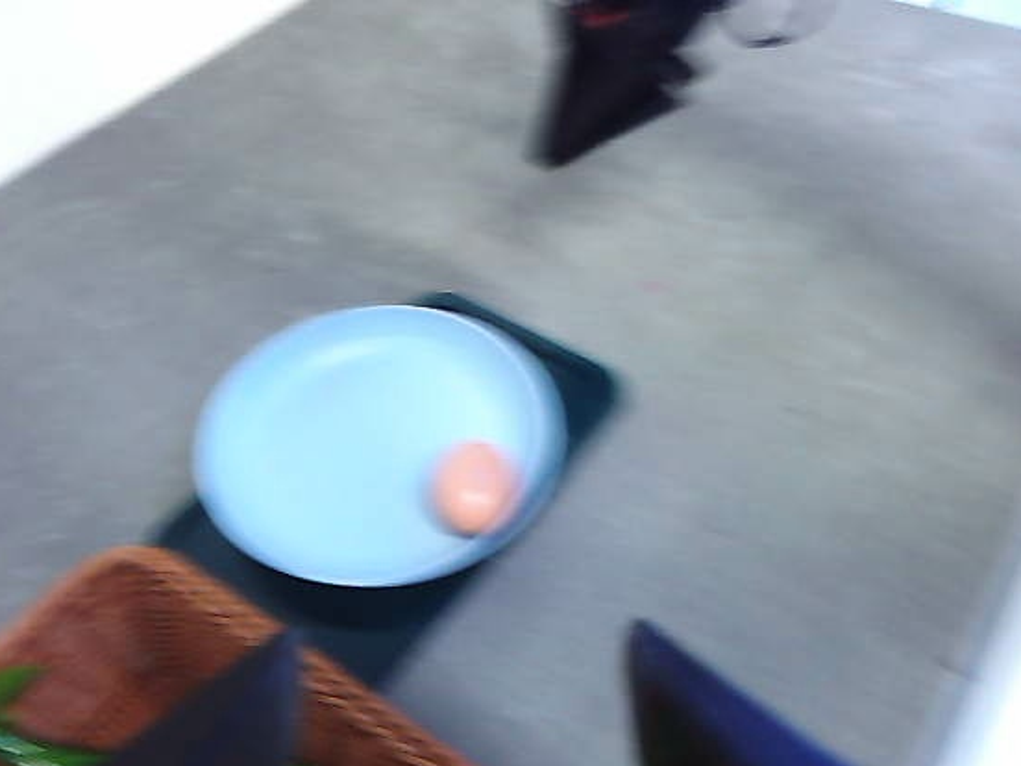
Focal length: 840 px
What is the distance between the camera and the egg at pixel x=474, y=491?
Roughly 454 millimeters
What is the distance between the camera and the black tray at pixel x=363, y=628?
Roughly 435 millimeters
What is the distance between the camera and the plate at pixel x=326, y=430?
Roughly 516 millimeters
Do you know how wide the egg at pixel x=474, y=491 is?
Roughly 50 millimeters
The plate at pixel x=326, y=430 to the egg at pixel x=474, y=491, how far?
Roughly 116 millimeters
